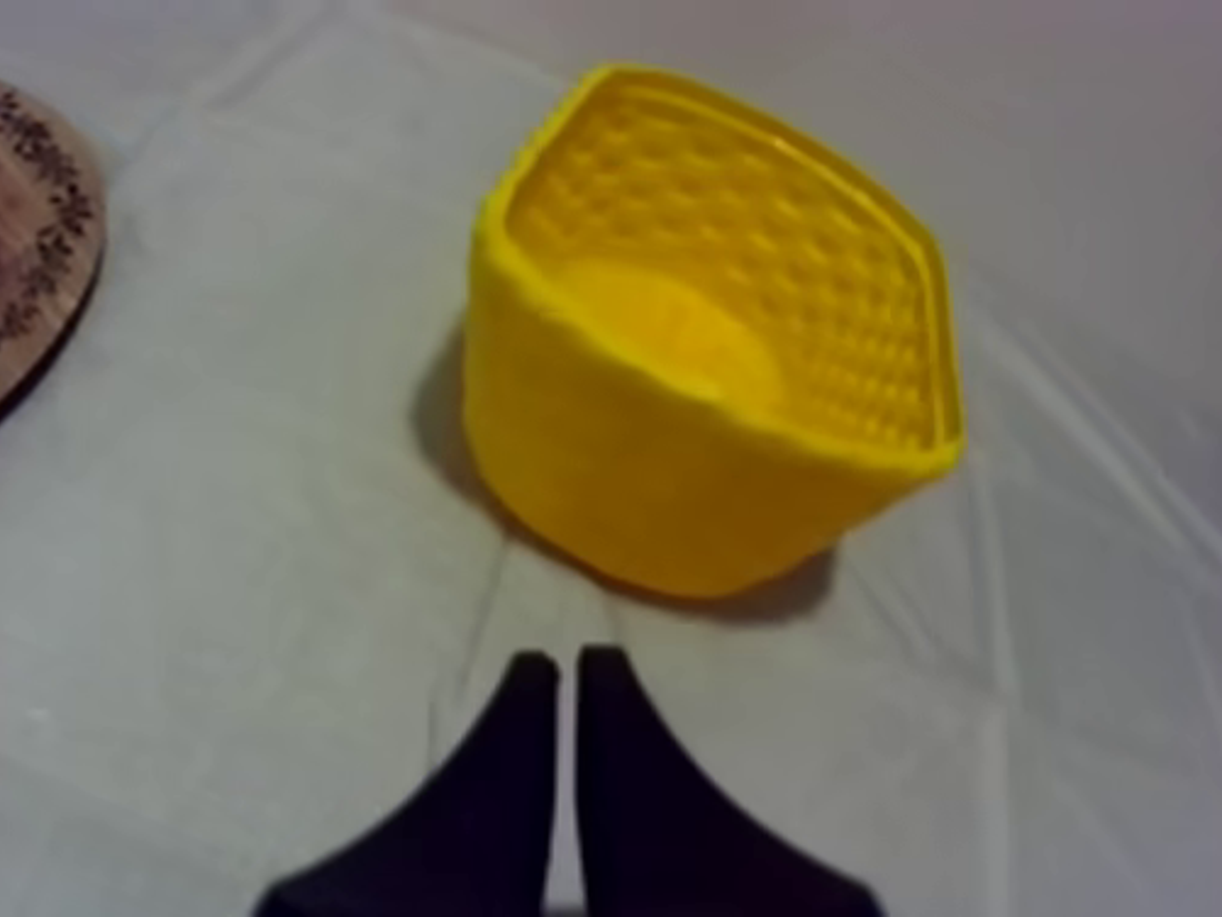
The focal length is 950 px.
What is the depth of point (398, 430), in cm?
35.7
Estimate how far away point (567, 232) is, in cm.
44.2
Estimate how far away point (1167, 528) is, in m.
0.53
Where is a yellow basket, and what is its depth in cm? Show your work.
Pixel: (613, 464)
Edge pixels: (482, 208), (908, 492)
Apparent size = sqrt((908 - 482)^2 + (492 - 208)^2) = 512 px
True size ≈ 15.9 cm
Depth = focal length * true size / apparent size = 950 * 15.9 / 512 = 29.5 cm
